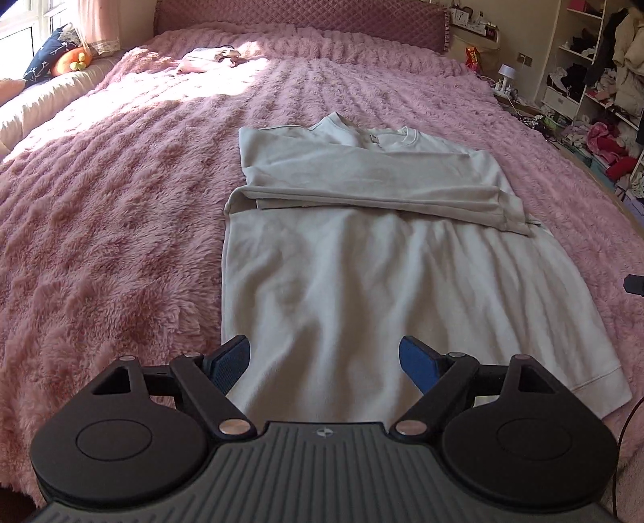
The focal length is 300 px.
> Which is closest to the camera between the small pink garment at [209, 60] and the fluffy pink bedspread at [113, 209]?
the fluffy pink bedspread
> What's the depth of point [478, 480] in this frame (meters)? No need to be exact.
about 0.04 m
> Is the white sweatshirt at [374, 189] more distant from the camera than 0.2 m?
yep
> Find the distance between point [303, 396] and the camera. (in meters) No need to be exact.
about 0.20 m
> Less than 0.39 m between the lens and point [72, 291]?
yep
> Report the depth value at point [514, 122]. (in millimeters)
about 877 mm
